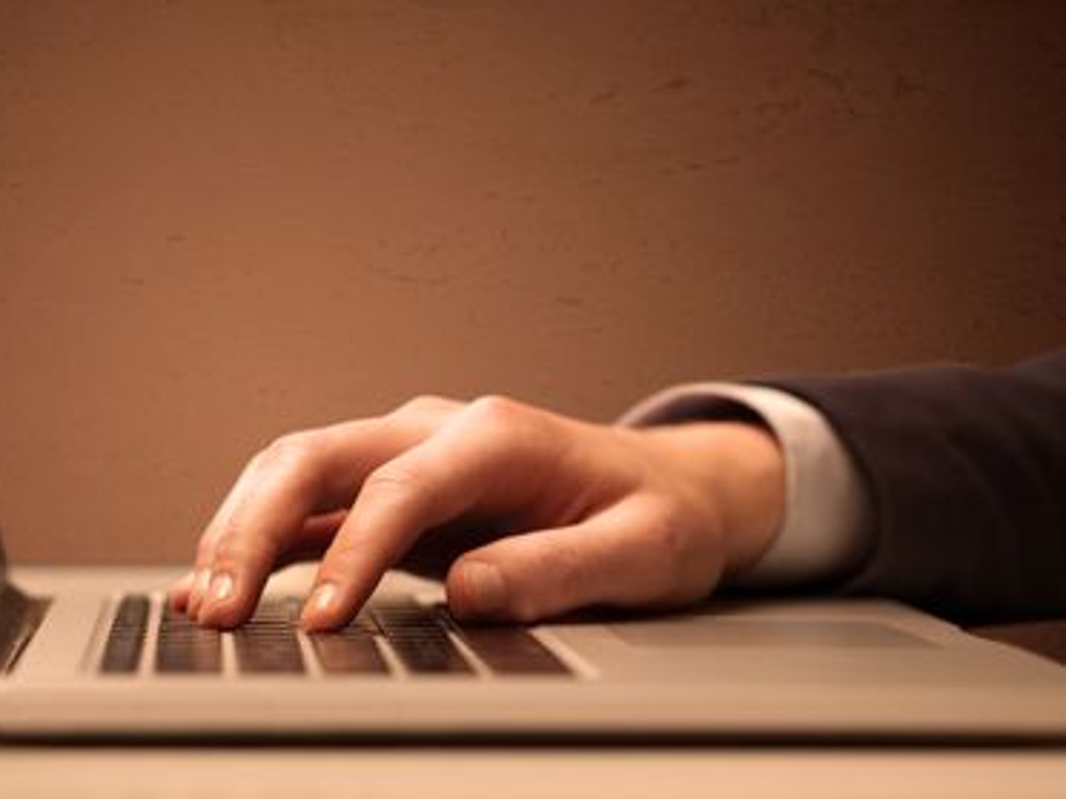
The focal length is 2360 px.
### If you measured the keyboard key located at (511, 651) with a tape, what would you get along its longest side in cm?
2.6 cm

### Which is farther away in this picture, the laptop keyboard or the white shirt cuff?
The white shirt cuff

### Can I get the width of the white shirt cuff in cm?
6.9 cm

